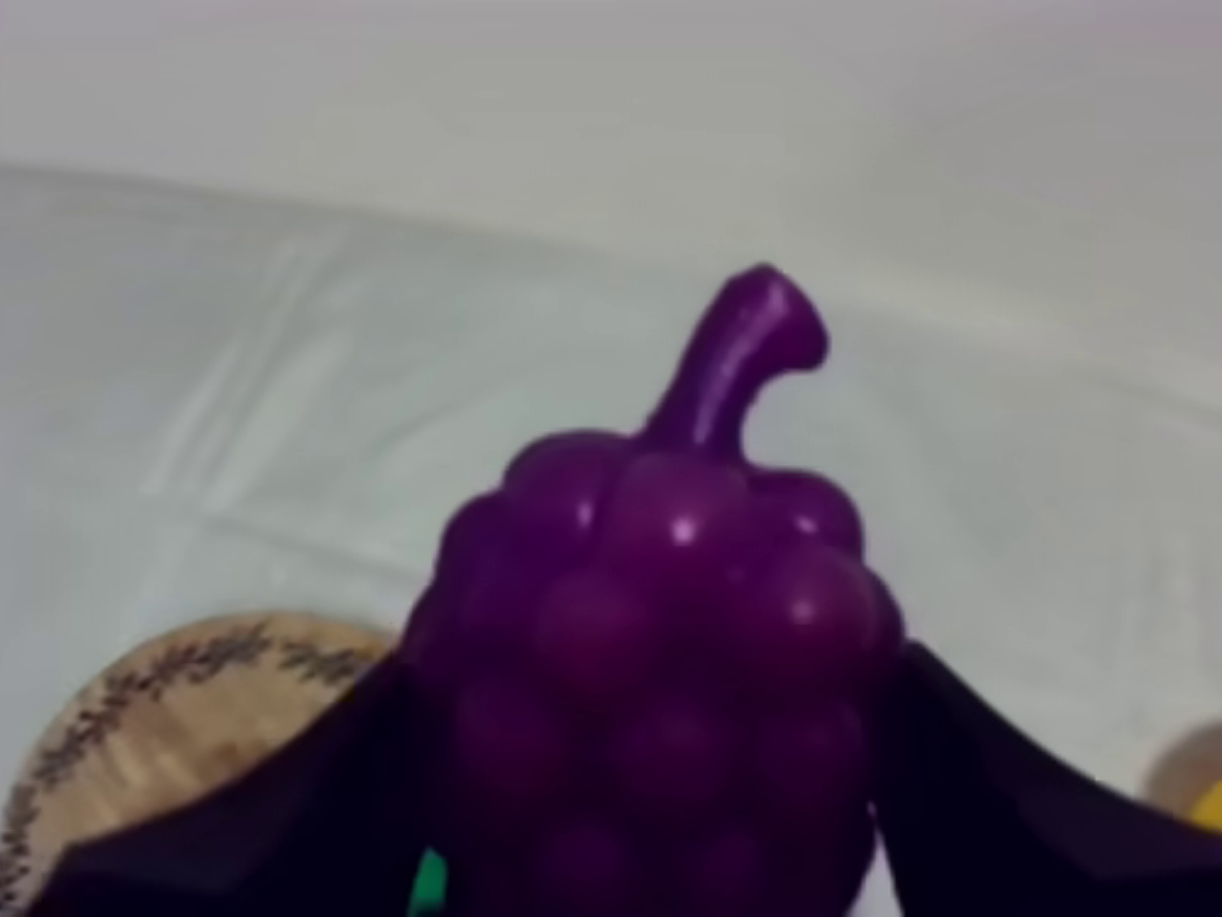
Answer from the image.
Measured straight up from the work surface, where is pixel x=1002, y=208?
It's 8.7 centimeters up.
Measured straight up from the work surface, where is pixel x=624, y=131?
It's 8.2 centimeters up.
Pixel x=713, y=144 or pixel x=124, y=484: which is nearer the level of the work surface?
It's pixel x=124, y=484.
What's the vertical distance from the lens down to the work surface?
It's 42.7 centimeters up.
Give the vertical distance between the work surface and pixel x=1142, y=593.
It's 0.0 centimeters up.
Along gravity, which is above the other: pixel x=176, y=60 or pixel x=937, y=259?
Pixel x=176, y=60 is higher.
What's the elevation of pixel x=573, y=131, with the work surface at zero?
It's 7.8 centimeters up.
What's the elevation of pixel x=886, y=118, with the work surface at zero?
Its height is 12.2 centimeters.
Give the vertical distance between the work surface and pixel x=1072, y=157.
It's 12.8 centimeters up.
